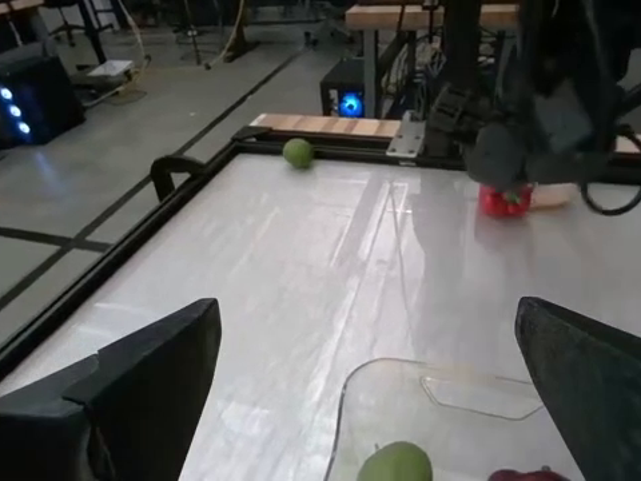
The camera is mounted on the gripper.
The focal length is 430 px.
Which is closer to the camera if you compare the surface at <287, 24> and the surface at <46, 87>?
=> surface at <46, 87>
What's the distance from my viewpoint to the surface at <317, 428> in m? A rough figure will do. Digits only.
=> 0.4
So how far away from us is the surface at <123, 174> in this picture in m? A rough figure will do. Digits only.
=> 2.7
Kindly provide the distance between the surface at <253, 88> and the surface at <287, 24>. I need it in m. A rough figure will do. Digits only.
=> 1.8
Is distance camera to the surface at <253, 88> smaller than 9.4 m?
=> Yes.
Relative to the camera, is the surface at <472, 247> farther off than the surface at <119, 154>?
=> No.
